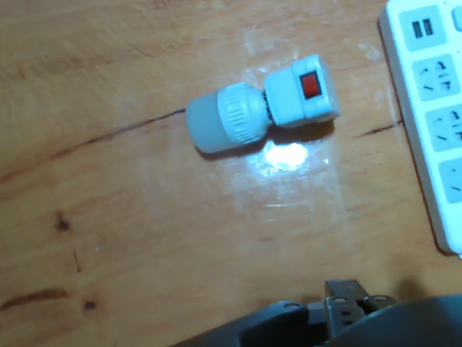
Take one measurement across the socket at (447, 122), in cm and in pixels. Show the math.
Actual span ≈ 3.3 cm
Endpoints: (444, 107), (454, 147)
Apparent span = √((454 - 444)² + (147 - 107)²) = 41 px
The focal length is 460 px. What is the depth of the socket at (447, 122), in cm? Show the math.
Distance = focal length × actual span / apparent span = 460 × 3.3 / 41 = 37.0 cm
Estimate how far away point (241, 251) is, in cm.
40.3
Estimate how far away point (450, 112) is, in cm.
37.4
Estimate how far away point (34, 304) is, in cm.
40.3
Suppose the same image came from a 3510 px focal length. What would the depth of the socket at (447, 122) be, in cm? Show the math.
Distance = focal length × actual span / apparent span = 3510 × 3.3 / 41 = 282.5 cm
